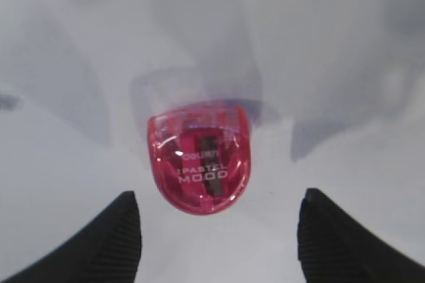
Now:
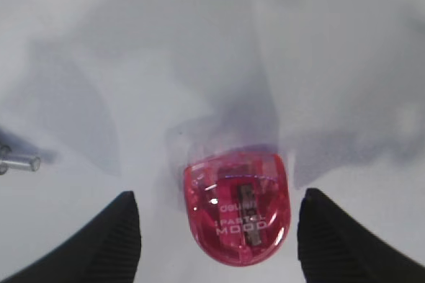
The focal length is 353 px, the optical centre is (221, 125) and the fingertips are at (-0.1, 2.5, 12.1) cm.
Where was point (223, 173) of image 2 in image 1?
[187, 123]
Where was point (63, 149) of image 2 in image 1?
[25, 95]
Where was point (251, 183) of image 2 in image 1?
[215, 134]
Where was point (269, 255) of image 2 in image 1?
[230, 204]
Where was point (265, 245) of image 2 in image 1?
[226, 194]
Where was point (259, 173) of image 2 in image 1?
[222, 124]
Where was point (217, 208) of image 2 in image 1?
[181, 157]
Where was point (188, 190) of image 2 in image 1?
[152, 140]
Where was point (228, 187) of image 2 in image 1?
[192, 137]
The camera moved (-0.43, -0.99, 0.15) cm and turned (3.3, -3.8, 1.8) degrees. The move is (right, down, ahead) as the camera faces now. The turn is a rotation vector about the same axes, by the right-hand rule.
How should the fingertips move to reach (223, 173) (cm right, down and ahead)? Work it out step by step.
Match in image 1: (187, 123)
Lens distortion: small
With the camera's turn undone = (187, 123) rotated by (-3.3, 3.8, -1.8) degrees = (211, 144)
Parallax in y = 144 − 173 = -29 px
Pixels from centre = 144 − 125 = 19 px
Depth = (focal length × move down − pixels from centre × move ahead) ÷ parallax = (353 × (-0.99) − 19 × 0.15) ÷ (-29) = (-349.47 − 2.85) ÷ (-29) = -352.32 ÷ (-29) = 12.1 cm
Right of the camera = (x − centre x) × depth ÷ focal length = (223 − 221) × 12.1 ÷ 353 = 0.1 cm
Down from the camera = (y − centre y) × depth ÷ focal length = (173 − 125) × 12.1 ÷ 353 = 1.6 cm
From the fingertips = (right, down, depth) − fingertips = (0.1, 1.6, 12.1) − (-0.1, 2.5, 12.1) = (0.2, -0.9, 0.0) cm
Between the fingers? yes
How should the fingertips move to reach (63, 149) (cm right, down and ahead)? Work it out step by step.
Match in image 1: (25, 95)
Lens distortion: small
With the camera's turn undone = (25, 95) rotated by (-3.3, 3.8, -1.8) degrees = (55, 122)
Parallax in y = 122 − 149 = -27 px
Pixels from centre = 122 − 125 = -3 px
Depth = (focal length × move down − pixels from centre × move ahead) ÷ parallax = (353 × (-0.99) − (-3) × 0.15) ÷ (-27) = (-349.47 − (-0.45)) ÷ (-27) = -349.02 ÷ (-27) = 12.9 cm
Right of the camera = (x − centre x) × depth ÷ focal length = (63 − 221) × 12.9 ÷ 353 = -5.8 cm
Down from the camera = (y − centre y) × depth ÷ focal length = (149 − 125) × 12.9 ÷ 353 = 0.9 cm
From the fingertips = (right, down, depth) − fingertips = (-5.8, 0.9, 12.9) − (-0.1, 2.5, 12.1) = (-5.7, -1.6, 0.8) cm
Between the fingers? no
